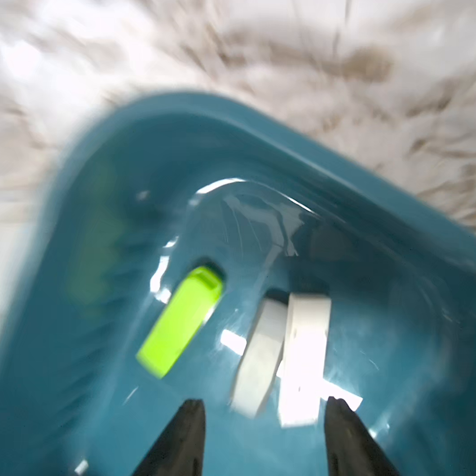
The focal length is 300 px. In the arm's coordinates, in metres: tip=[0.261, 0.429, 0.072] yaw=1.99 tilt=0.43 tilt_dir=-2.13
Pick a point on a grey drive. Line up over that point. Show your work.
Grey drive: at (258, 353)
Where the gripper would land: (292, 351)
Error right in the picture: about -0.017 m
Error up in the picture: about -0.003 m
Picture right, in the arm's axes = (cos(yaw), sin(yaw)) = (cos(1.99), sin(1.99)) = (-0.407, 0.913)
Picture up, in the arm's axes = (-sin(yaw), cos(yaw)) = (-0.913, -0.407)
Move = error right * picture right + error up * picture up = -0.017 * (-0.407, 0.913) + (-0.003) * (-0.913, -0.407) = (0.010, -0.014) m
Target = tip + move = (0.261, 0.429) + (0.010, -0.014) = (0.271, 0.415) m
Length of the move = sqrt(0.010^2 + (-0.014)^2) = 0.017 m
Lined up already (within 0.02 m)? 0.017 < 0.02, so yes
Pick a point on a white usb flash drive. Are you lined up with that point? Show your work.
White usb flash drive: at (304, 361)
Where the gripper would land: (292, 351)
Error right in the picture: about 0.005 m
Error up in the picture: about -0.003 m
Picture right, in the arm's axes = (cos(yaw), sin(yaw)) = (cos(1.99), sin(1.99)) = (-0.407, 0.913)
Picture up, in the arm's axes = (-sin(yaw), cos(yaw)) = (-0.913, -0.407)
Move = error right * picture right + error up * picture up = 0.005 * (-0.407, 0.913) + (-0.003) * (-0.913, -0.407) = (0.001, 0.006) m
Target = tip + move = (0.261, 0.429) + (0.001, 0.006) = (0.262, 0.435) m
Length of the move = sqrt(0.001^2 + 0.006^2) = 0.006 m
Lined up (within 0.02 m)? 0.006 < 0.02, so yes
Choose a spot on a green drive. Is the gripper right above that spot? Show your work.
Green drive: at (180, 323)
Where the gripper would land: (292, 351)
Error right in the picture: about -0.056 m
Error up in the picture: about 0.007 m
Picture right, in the arm's axes = (cos(yaw), sin(yaw)) = (cos(1.99), sin(1.99)) = (-0.407, 0.913)
Picture up, in the arm's axes = (-sin(yaw), cos(yaw)) = (-0.913, -0.407)
Move = error right * picture right + error up * picture up = -0.056 * (-0.407, 0.913) + 0.007 * (-0.913, -0.407) = (0.016, -0.054) m
Target = tip + move = (0.261, 0.429) + (0.016, -0.054) = (0.277, 0.375) m
Length of the move = sqrt(0.016^2 + (-0.054)^2) = 0.056 m
Lined up (within 0.02 m)? 0.056 >= 0.02, so no
